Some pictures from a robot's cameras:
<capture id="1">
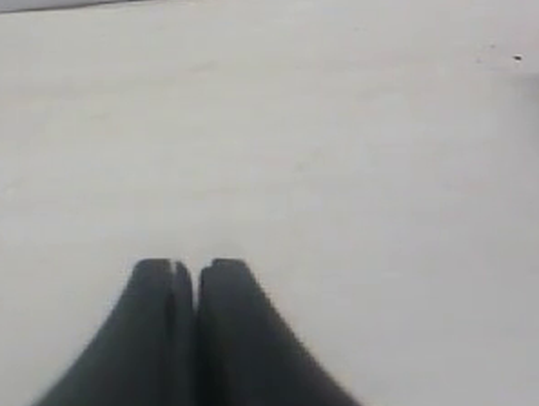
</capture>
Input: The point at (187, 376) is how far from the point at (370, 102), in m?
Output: about 0.446 metres
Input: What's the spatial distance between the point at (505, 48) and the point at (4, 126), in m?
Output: about 0.318 metres
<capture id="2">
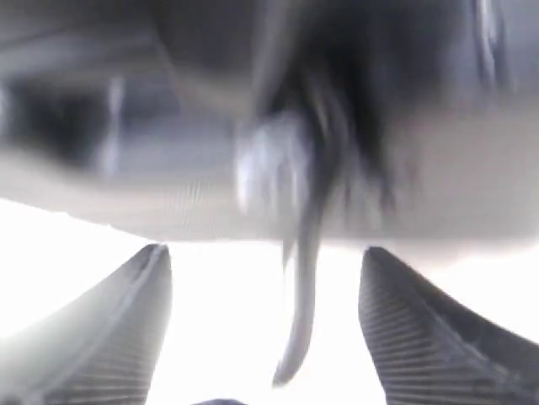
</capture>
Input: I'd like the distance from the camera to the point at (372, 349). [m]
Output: about 0.108 metres
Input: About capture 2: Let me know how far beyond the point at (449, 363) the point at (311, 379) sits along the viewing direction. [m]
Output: about 0.225 metres
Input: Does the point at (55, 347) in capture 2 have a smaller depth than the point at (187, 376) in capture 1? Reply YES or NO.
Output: YES
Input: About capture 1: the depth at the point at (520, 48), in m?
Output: about 0.577 metres
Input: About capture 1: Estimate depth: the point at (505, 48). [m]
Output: about 0.578 metres
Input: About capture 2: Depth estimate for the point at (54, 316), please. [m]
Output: about 0.077 metres
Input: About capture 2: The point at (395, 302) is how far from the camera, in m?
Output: about 0.092 metres
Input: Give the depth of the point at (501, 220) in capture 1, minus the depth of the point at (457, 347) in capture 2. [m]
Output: 0.374 metres
